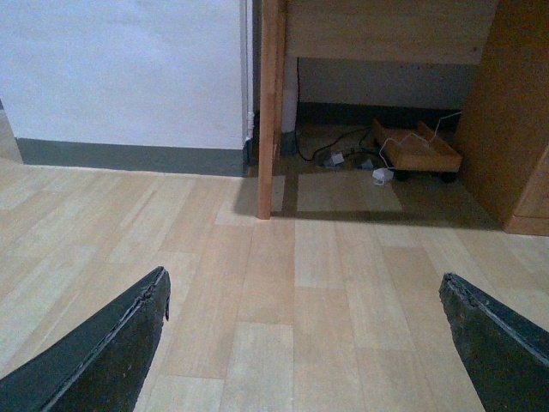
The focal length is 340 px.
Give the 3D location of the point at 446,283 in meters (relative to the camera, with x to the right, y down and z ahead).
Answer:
(0.049, 0.021, 0.097)

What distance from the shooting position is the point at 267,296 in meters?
0.791

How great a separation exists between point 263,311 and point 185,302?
178mm

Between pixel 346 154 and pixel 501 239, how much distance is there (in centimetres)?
69.4

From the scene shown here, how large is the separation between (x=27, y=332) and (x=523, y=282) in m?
1.144

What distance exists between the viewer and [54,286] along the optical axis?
2.599 feet

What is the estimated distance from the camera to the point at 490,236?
1028 mm

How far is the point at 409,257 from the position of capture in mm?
931

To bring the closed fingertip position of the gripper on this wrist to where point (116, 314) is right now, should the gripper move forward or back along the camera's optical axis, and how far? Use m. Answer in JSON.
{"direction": "back", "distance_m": 0.025}

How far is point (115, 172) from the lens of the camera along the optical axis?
4.082 ft

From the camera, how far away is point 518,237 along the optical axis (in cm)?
103.0

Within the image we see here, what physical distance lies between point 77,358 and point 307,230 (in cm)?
96.5

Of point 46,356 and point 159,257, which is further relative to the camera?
point 159,257

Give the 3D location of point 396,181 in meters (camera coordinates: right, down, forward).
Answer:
(0.471, -0.113, 1.313)

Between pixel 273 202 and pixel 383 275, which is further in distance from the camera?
pixel 273 202

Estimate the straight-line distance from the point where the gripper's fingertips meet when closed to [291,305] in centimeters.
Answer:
69.6

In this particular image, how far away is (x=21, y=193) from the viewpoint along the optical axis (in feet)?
3.677

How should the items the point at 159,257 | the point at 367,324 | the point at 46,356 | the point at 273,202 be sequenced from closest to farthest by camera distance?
the point at 46,356 → the point at 367,324 → the point at 159,257 → the point at 273,202

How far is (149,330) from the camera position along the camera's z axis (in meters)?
0.087

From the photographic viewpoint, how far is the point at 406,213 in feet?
3.674

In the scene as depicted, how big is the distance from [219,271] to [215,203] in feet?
1.060

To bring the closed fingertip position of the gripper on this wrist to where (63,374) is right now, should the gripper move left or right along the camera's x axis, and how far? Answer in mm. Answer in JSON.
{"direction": "left", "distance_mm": 47}

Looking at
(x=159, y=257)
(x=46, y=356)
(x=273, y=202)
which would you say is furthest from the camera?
(x=273, y=202)

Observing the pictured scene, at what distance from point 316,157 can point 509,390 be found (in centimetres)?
140.4

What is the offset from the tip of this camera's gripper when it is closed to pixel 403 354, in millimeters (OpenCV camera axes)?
(245, 259, 564)

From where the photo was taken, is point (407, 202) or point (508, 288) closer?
point (508, 288)

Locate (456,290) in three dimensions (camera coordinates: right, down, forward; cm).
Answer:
(5.0, 2.2, 9.2)
